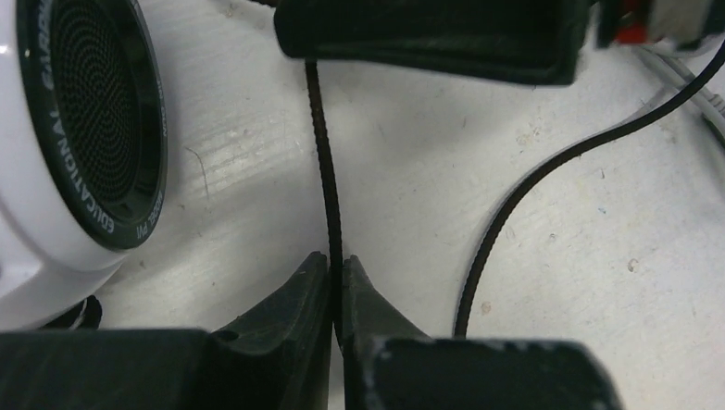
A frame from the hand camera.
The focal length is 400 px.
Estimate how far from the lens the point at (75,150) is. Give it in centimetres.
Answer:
7.1 cm
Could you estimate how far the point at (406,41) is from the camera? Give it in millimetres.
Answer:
95 mm
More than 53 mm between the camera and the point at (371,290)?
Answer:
Yes
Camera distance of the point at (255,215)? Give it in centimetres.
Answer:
14.5 cm
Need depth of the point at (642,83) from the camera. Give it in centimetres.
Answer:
18.9 cm
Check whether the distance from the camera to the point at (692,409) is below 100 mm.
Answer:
No
